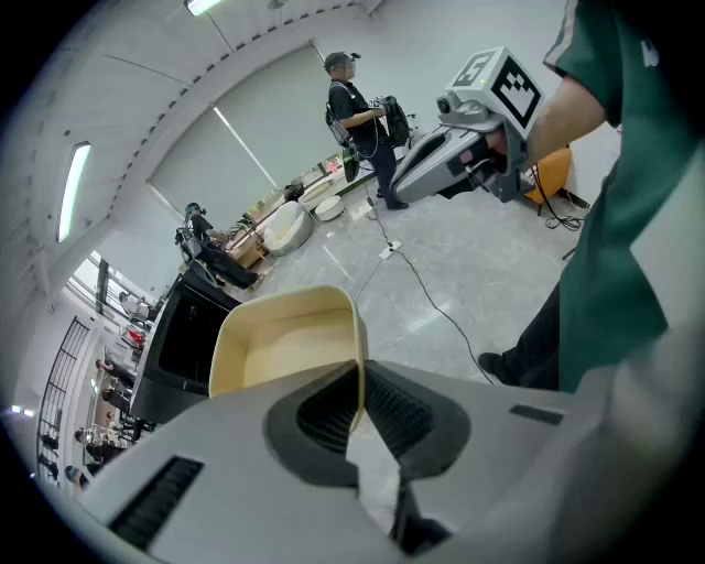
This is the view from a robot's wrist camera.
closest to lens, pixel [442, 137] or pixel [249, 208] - Pixel [442, 137].
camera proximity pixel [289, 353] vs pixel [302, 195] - Pixel [289, 353].
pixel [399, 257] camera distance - 1.47 m.
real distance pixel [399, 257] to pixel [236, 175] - 2.98 m.
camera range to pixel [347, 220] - 2.25 m.
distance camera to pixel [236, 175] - 2.20 m.
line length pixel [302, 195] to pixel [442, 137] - 3.07 m.
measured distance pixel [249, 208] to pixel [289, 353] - 3.46 m.
